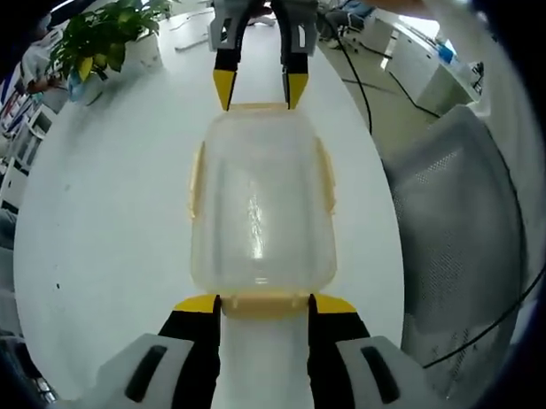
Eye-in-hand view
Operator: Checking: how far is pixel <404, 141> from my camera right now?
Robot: Roughly 1326 millimeters.
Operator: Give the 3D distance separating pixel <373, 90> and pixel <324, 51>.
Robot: Roughly 928 millimeters.
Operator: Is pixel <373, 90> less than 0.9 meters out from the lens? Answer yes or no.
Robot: No.
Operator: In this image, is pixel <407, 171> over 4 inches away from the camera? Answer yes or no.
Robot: Yes.
